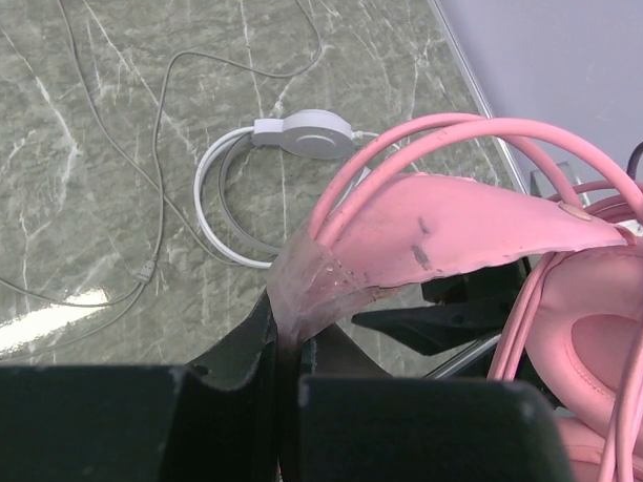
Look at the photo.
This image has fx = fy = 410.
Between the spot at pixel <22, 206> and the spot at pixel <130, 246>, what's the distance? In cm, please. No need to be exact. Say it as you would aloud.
twelve centimetres

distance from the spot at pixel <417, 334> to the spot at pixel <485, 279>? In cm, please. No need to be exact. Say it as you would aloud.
seven centimetres

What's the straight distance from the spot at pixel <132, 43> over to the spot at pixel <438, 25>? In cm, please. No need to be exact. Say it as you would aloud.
fifty-three centimetres

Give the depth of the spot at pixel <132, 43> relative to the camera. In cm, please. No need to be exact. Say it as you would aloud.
fifty-two centimetres

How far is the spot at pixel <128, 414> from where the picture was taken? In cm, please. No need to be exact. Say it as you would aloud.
three centimetres

